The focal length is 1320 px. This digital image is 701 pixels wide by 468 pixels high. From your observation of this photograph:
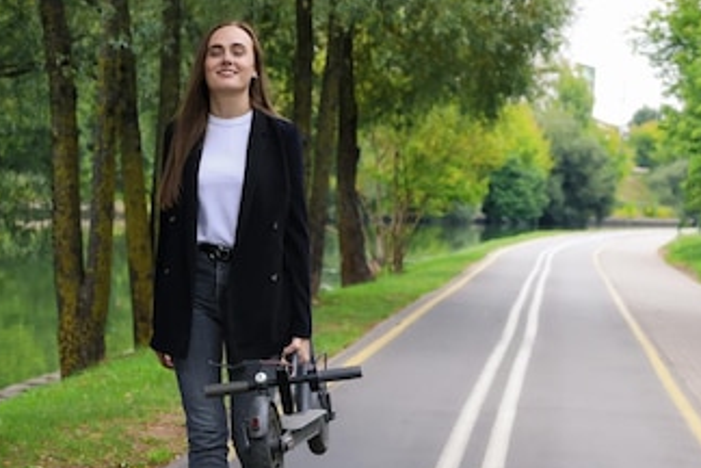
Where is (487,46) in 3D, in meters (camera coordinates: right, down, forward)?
(2.43, -3.34, 23.78)

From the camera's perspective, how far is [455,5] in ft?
67.1

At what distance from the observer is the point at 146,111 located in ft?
77.6

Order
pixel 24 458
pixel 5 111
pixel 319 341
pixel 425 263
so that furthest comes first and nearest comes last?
pixel 425 263 > pixel 5 111 > pixel 319 341 > pixel 24 458

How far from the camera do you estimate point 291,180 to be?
506cm

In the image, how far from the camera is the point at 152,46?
17.5 m

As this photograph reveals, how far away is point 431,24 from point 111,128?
8597 millimetres

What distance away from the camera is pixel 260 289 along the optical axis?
4946mm

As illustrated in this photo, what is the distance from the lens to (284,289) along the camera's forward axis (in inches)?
198

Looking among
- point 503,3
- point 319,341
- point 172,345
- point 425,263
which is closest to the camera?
point 172,345

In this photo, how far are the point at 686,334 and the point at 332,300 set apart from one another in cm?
600

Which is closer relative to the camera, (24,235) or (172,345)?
(172,345)

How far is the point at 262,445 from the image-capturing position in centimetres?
503

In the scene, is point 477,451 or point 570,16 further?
point 570,16

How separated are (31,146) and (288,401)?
55.3ft

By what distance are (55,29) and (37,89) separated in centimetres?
436

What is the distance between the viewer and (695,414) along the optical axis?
1116 centimetres

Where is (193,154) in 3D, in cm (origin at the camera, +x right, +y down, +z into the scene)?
(-60, -30, 501)

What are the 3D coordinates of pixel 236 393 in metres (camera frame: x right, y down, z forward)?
(-0.41, 0.58, 4.80)

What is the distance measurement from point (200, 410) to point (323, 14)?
53.3 ft

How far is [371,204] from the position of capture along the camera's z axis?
40792mm

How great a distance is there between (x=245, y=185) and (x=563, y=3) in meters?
20.7

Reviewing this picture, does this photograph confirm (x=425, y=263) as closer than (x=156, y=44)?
No
